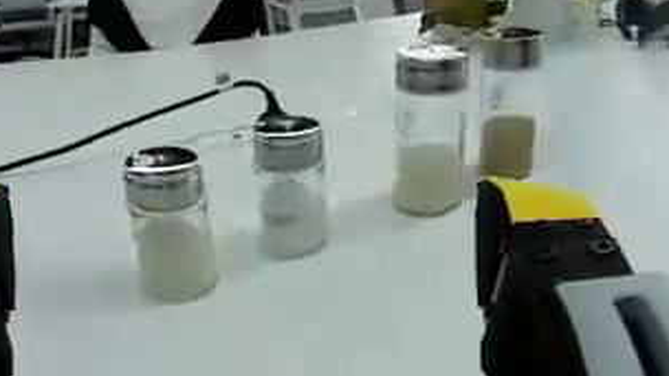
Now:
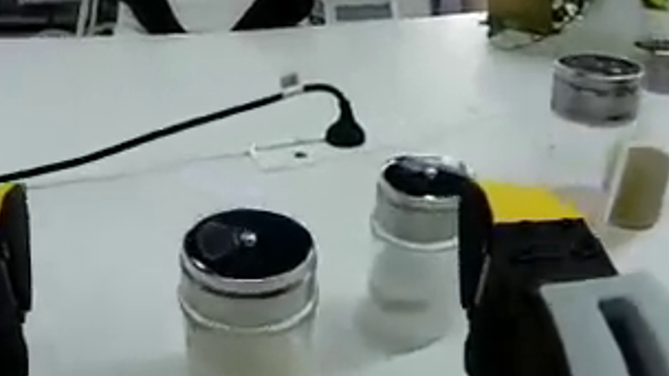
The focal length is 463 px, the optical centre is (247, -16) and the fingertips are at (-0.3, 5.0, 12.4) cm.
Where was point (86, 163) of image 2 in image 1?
[71, 152]
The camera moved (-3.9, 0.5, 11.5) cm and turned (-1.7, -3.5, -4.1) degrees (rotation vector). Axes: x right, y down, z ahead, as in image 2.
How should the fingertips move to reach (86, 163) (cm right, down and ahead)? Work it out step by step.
Match in image 1: (71, 152)
Lens distortion: significant, but it mostly cancels in the depth
Corrected for the turn = (71, 152) rotated by (1.7, 3.5, 4.1) degrees = (94, 122)
Shift in y = 122 - 163 = -41 px
Pixels from centre = 122 - (-16) = 138 px
Depth = (focal length · move down - pixels from centre · move ahead) / shift = (463 · 0.5 - 138 · 11.5) / (-41) = (231.5 - 1587) / (-41) = -1355.5 / (-41) = 33.1 cm
Right of the camera ≈ -12.8 cm
Down from the camera ≈ 14.2 cm
From the fingertips = (right, down, depth) - fingertips = (-12.8, 14.2, 33.1) - (-0.3, 5.0, 12.4) = (-12.5, 9.2, 20.7) cm
Between the fingers? no
